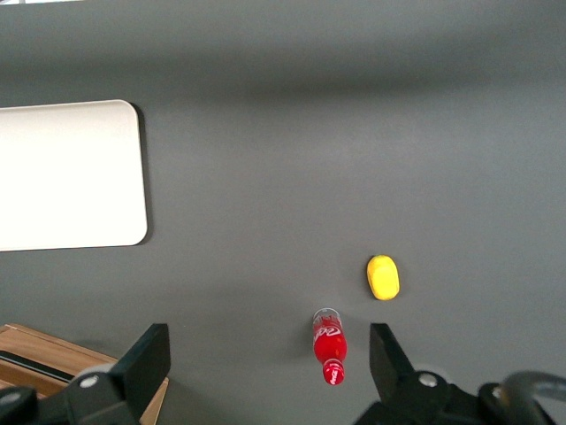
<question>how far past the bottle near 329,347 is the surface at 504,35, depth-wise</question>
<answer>79 mm.</answer>
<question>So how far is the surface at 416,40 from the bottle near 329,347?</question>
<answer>535 mm.</answer>
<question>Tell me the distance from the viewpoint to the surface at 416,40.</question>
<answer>591 mm.</answer>
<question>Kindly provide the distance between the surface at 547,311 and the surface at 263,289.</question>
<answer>526 mm.</answer>
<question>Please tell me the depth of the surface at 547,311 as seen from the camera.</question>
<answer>621 mm.</answer>
